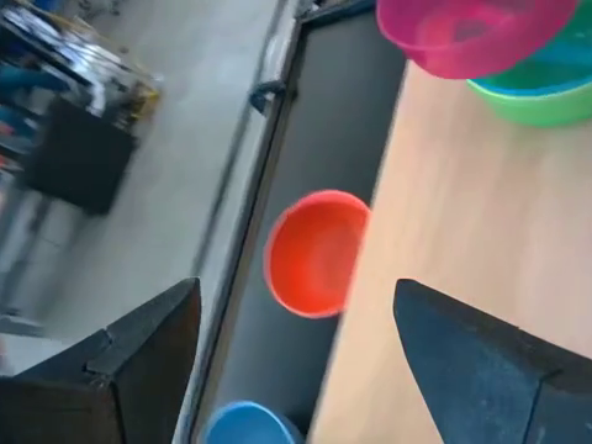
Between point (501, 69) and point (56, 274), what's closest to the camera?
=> point (501, 69)
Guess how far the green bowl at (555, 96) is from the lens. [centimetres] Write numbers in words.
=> twenty-six centimetres
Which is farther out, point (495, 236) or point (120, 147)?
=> point (120, 147)
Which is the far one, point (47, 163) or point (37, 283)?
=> point (37, 283)
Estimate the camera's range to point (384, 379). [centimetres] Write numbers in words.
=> twenty-nine centimetres
